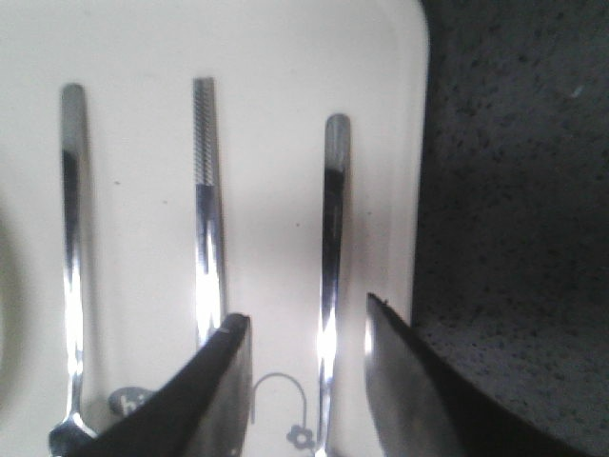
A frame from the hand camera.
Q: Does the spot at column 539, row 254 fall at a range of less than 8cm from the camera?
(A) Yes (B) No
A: B
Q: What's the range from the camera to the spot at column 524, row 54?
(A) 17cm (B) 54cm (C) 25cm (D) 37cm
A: A
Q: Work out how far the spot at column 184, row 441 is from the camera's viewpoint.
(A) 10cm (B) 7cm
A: B
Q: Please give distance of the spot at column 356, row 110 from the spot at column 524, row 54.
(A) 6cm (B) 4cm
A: A
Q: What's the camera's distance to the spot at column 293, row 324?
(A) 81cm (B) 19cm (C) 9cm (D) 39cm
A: B
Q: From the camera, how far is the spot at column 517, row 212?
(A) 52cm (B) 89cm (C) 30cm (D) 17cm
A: D
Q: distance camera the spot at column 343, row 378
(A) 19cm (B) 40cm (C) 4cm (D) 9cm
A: A
